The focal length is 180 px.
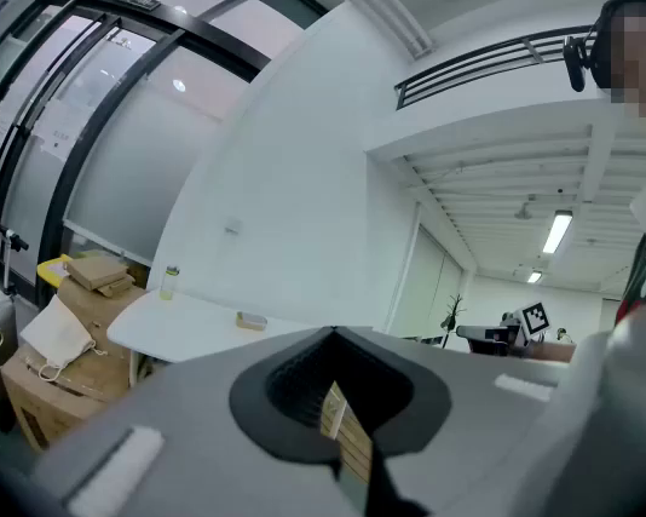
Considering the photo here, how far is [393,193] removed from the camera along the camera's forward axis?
1991 millimetres

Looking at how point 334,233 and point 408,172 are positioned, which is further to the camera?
point 408,172

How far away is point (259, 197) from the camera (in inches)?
46.50

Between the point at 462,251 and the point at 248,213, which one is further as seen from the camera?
the point at 462,251

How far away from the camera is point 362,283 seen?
189.7 cm

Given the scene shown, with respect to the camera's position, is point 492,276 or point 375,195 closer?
point 375,195

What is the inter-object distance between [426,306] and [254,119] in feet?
13.559

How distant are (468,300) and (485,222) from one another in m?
4.041

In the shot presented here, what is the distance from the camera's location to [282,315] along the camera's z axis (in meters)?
1.424

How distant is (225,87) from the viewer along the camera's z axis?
110.4 cm

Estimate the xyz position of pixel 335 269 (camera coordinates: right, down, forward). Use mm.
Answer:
(114, 100, 1657)

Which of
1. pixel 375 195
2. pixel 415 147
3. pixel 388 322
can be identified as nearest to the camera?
pixel 415 147

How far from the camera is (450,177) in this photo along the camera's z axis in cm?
183.0

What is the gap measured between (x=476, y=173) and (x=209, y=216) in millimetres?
2628

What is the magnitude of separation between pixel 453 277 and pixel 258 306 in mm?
5074

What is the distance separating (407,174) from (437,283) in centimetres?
286.1

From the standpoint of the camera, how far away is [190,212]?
0.950 meters

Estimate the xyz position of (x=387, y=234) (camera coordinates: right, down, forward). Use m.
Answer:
(0.756, -0.278, 2.031)

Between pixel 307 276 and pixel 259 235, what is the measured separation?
51.7 cm

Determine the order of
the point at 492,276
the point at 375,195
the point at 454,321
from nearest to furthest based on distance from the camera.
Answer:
1. the point at 375,195
2. the point at 454,321
3. the point at 492,276

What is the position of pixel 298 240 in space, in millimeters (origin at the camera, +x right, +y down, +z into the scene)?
(-193, -139, 1399)

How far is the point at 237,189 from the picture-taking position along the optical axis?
1.090 m

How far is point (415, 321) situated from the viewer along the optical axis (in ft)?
10.682
